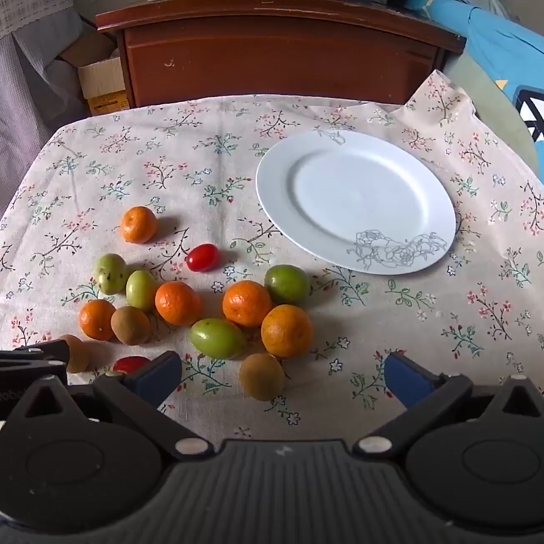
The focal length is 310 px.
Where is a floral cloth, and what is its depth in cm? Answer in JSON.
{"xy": [518, 297], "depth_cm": 25.3}
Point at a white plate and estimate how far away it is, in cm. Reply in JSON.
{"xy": [355, 201], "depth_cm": 29.4}
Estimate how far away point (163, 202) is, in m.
0.279
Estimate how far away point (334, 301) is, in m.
0.238
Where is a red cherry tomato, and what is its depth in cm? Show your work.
Location: (204, 257)
Edge pixels: (187, 263), (219, 252)
Size in the image = sqrt((219 - 187)**2 + (263 - 252)**2) = 34 px
True size ~ 2.7 cm
Depth = focal length * true size / size in the image = 310 * 2.7 / 34 = 24.6 cm
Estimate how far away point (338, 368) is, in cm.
20.7
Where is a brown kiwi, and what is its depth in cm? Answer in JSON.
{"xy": [132, 327], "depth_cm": 18.9}
